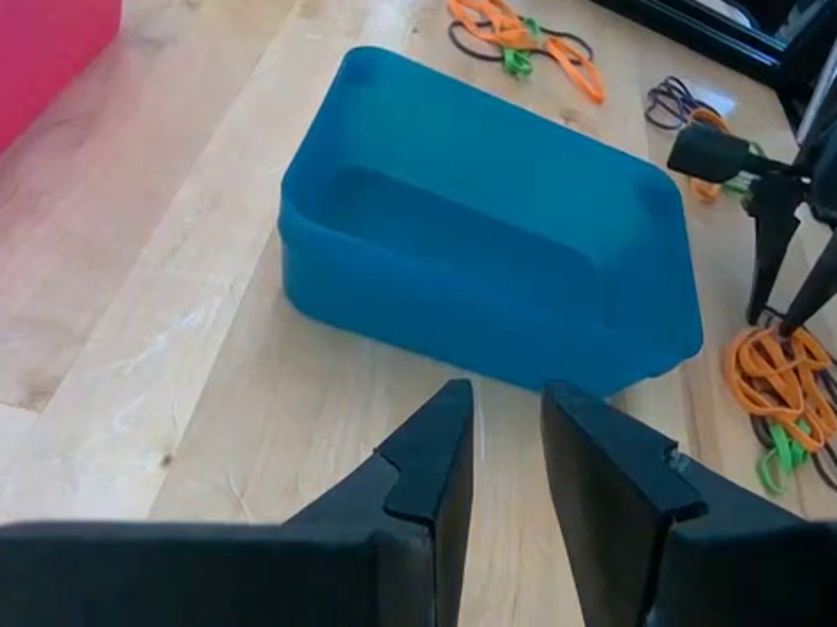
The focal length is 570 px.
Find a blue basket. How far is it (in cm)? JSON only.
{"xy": [482, 235], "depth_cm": 32.7}
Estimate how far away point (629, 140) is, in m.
0.45
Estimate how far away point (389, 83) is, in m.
0.28
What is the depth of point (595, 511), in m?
0.08
